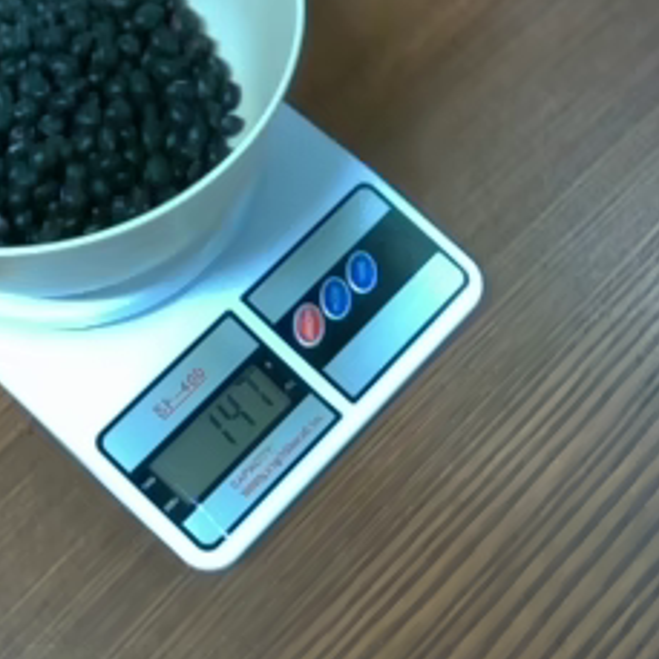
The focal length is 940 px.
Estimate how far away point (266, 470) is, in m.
0.320
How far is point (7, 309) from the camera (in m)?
0.311
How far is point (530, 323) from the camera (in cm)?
35.7
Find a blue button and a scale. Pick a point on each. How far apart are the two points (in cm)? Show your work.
Blue button: pixel (335, 294), depth ~ 33.7 cm
Scale: pixel (205, 378), depth ~ 32.5 cm
Difference in the image plane ~ 5.5 cm
Depth difference = 33.7 - 32.5 = 1.2 cm
Total distance = sqrt(difference in the image plane**2 + depth difference**2) = sqrt(5.5**2 + 1.2**2) = 5.6 cm
